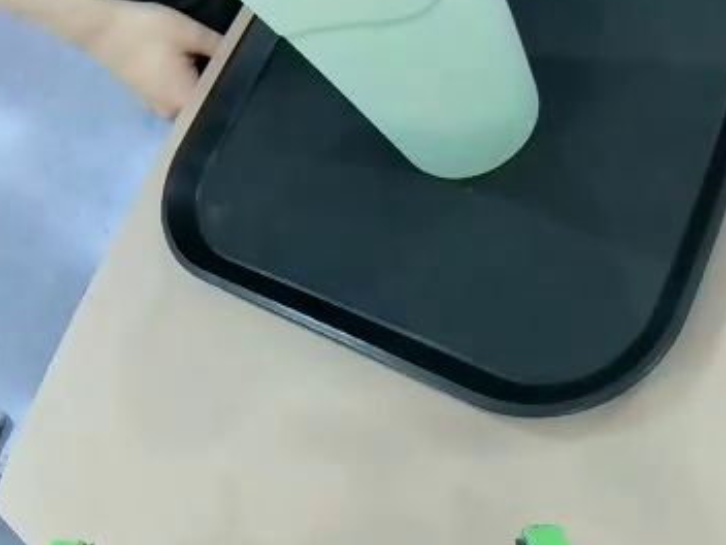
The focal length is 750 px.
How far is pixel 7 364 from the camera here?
174.8cm

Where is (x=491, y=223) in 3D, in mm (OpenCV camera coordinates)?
(53, -20, 304)

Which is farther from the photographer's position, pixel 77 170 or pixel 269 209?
pixel 77 170

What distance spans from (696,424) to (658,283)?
0.05m

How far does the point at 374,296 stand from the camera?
31.6cm

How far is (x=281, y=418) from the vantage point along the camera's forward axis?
31.7 cm

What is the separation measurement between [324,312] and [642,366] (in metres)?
0.14

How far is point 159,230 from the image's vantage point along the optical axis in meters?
0.39

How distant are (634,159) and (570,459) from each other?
0.12 metres

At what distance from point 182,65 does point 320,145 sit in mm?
216

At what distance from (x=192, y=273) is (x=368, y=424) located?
0.376 ft

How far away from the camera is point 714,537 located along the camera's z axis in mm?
226

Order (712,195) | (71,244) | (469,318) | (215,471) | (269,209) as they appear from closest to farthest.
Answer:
(712,195) → (469,318) → (215,471) → (269,209) → (71,244)

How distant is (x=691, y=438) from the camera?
0.24 meters

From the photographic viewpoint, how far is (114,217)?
1.74m

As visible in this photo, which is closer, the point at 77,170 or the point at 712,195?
the point at 712,195

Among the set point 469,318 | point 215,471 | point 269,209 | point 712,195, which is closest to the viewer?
point 712,195

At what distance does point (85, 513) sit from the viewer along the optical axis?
0.35 meters

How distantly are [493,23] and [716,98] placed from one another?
10.4 centimetres

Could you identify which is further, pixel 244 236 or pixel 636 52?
pixel 244 236

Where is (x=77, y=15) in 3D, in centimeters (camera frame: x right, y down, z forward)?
(-19.9, -18.7, 48.6)

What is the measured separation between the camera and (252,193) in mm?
366

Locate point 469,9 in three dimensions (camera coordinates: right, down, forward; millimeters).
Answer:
(35, -86, 234)
